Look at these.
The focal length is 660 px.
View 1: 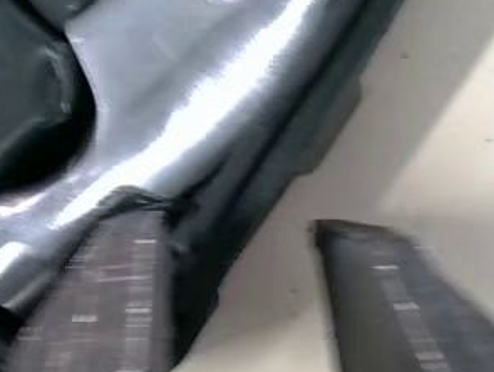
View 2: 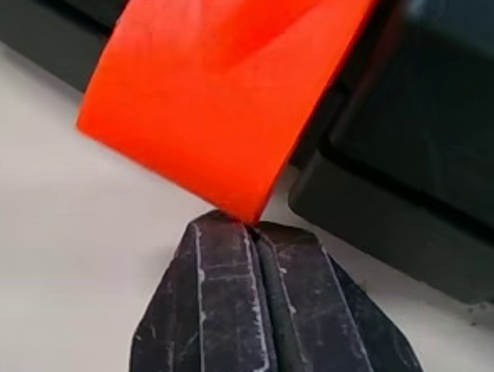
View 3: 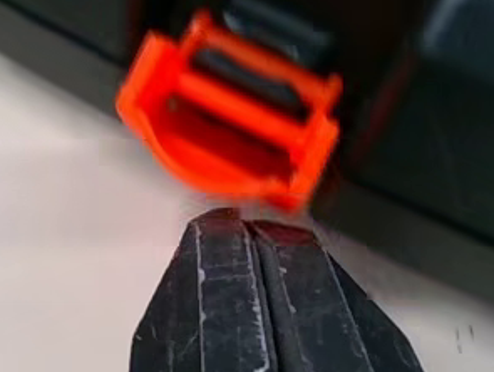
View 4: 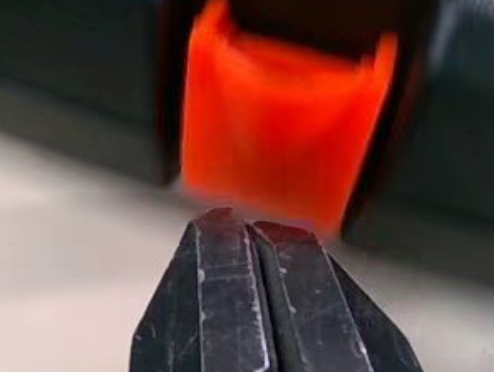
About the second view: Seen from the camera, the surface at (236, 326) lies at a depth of 69 mm.
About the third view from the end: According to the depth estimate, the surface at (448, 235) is 106 mm from the camera.
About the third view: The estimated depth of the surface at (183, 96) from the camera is 94 mm.
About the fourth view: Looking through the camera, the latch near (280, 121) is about 89 mm away.
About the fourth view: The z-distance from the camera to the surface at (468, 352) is 124 mm.
